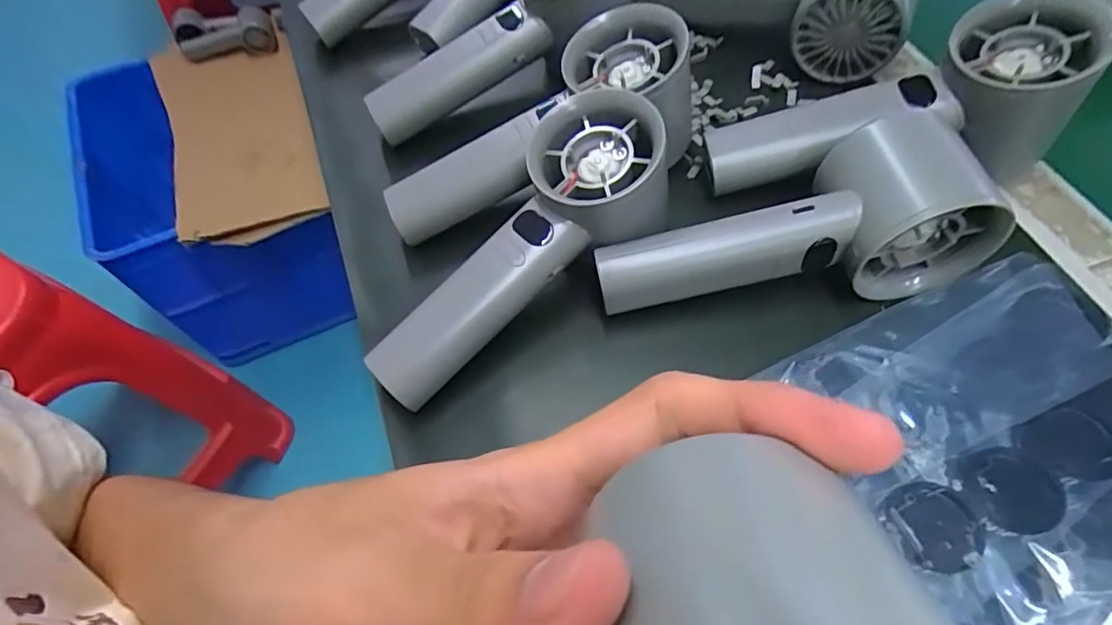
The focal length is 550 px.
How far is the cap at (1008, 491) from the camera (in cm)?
18.9
